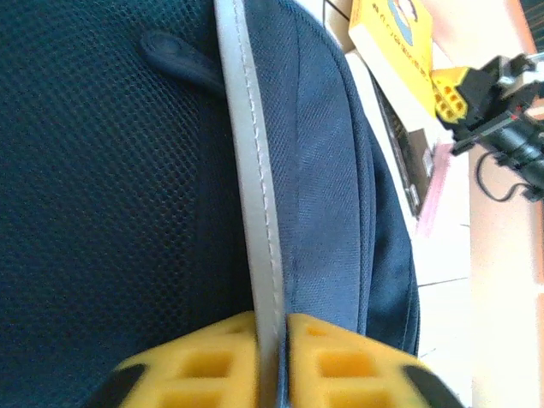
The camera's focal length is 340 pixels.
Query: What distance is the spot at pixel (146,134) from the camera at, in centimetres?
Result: Roughly 9.5 centimetres.
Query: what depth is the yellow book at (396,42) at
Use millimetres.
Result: Roughly 371 millimetres.
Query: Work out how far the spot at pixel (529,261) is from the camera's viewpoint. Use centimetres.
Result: Roughly 65.3 centimetres.
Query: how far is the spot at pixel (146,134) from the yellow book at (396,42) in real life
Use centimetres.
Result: Roughly 36.1 centimetres.
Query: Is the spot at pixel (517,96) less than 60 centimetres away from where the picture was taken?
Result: Yes.
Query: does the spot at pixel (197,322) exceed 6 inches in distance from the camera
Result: No.
